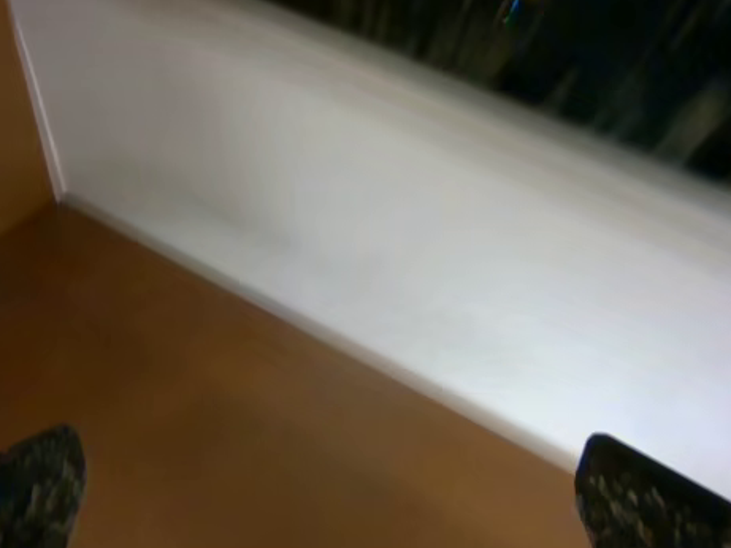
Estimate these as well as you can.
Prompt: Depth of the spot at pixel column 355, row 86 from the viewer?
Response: ~19.8 inches

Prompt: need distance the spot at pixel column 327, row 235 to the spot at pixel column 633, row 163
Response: ~13.2 inches

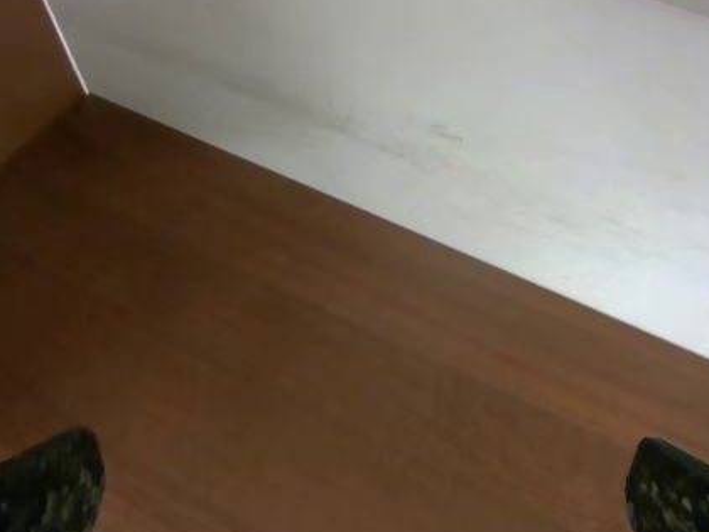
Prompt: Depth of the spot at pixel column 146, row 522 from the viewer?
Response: ~19.9 inches

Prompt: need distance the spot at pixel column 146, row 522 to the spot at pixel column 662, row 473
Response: ~20.7 inches

